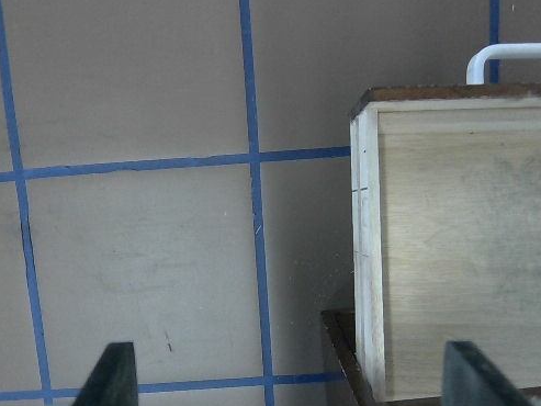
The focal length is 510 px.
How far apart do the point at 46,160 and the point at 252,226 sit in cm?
21.9

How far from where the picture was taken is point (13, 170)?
1.681 ft

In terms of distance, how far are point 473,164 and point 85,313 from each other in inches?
15.78

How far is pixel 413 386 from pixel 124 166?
0.337m

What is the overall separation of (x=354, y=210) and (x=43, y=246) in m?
0.324

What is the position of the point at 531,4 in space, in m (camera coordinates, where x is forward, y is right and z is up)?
(0.510, 0.252, 0.191)

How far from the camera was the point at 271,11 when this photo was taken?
0.505 m

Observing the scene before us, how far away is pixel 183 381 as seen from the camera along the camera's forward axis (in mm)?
539

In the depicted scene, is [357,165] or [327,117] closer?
[357,165]

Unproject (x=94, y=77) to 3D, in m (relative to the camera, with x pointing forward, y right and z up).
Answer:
(0.506, -0.174, 0.124)

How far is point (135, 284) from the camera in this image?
20.75 inches

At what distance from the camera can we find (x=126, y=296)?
528 millimetres

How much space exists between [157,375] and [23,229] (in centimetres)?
20.7

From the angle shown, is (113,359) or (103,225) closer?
(113,359)

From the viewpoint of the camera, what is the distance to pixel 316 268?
1.739 feet

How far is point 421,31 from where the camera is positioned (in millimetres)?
510

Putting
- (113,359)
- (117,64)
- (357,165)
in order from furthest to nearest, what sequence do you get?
(117,64) > (357,165) > (113,359)

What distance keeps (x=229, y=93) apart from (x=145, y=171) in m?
0.115

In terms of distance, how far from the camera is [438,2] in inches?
20.00

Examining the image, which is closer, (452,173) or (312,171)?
(452,173)

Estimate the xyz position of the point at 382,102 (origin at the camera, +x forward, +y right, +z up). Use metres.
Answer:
(0.346, 0.074, 0.066)

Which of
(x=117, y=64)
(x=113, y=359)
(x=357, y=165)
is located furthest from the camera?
(x=117, y=64)

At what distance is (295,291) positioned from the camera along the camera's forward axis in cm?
53.2
